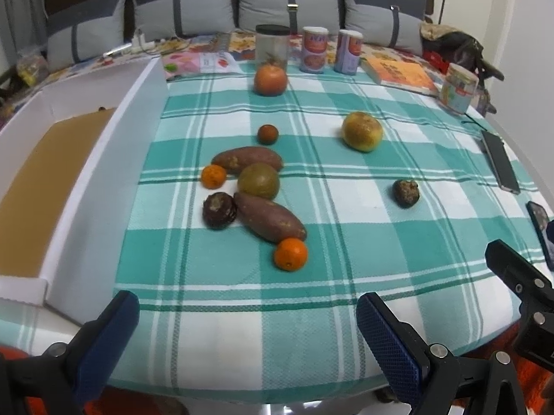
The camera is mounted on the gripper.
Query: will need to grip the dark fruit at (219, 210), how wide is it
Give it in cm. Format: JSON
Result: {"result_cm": 3.9}
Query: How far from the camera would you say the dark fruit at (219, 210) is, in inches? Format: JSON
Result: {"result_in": 11.3}
